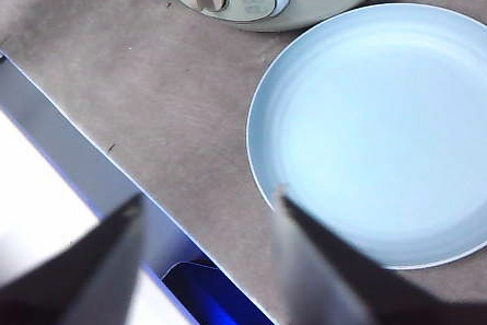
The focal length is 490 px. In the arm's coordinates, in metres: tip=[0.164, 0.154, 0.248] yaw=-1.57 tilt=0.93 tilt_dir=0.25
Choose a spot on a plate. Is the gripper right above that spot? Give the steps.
Plate: at (398, 128)
Where the gripper would land: (319, 318)
Error right in the image ≈ 0.072 m
Error up in the image ≈ 0.126 m
Image right, in the arm's axes = (cos(yaw), sin(yaw)) = (cos(-1.57), sin(-1.57)) = (0.001, -1.000)
Image up, in the arm's axes = (-sin(yaw), cos(yaw)) = (1.000, 0.001)
Move = error right * image right + error up * image up = 0.072 * (0.001, -1.000) + 0.126 * (1.000, 0.001) = (0.126, -0.072) m
Goal = tip + move = (0.164, 0.154) + (0.126, -0.072) = (0.290, 0.082) m
Length of the move = sqrt(0.126^2 + (-0.072)^2) = 0.145 m
Lined up (within 0.02 m)? 0.145 >= 0.02, so no
